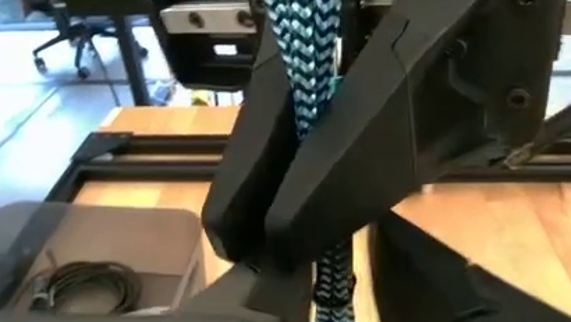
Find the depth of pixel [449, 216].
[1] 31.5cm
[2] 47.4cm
2
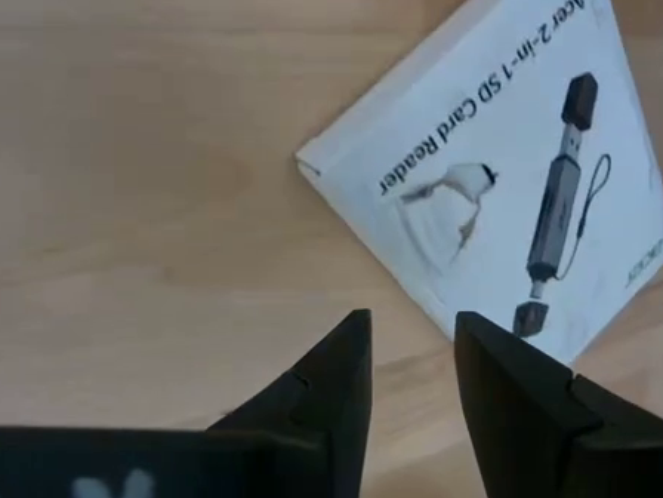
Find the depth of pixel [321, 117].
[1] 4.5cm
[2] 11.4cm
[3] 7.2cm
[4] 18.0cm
2
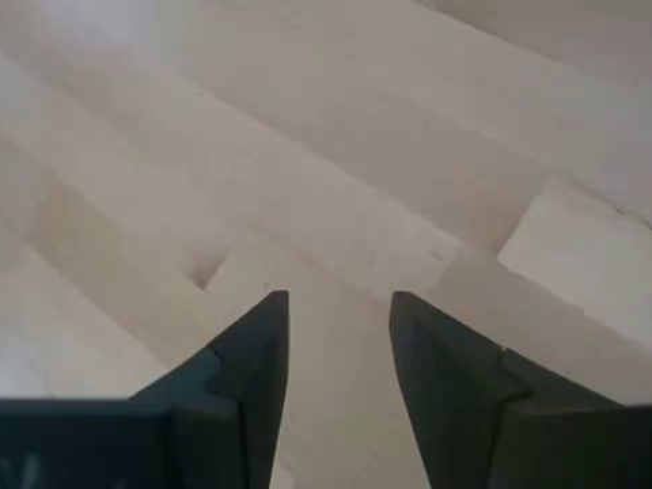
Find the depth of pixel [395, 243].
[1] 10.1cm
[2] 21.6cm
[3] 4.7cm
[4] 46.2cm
2
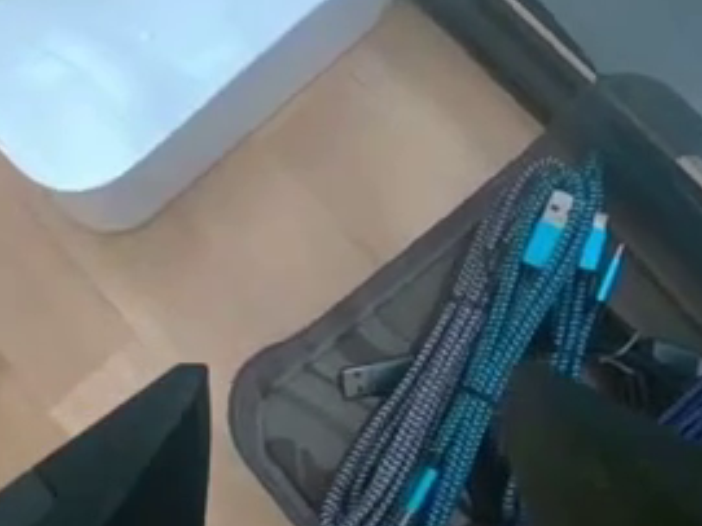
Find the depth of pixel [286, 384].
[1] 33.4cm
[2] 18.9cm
1
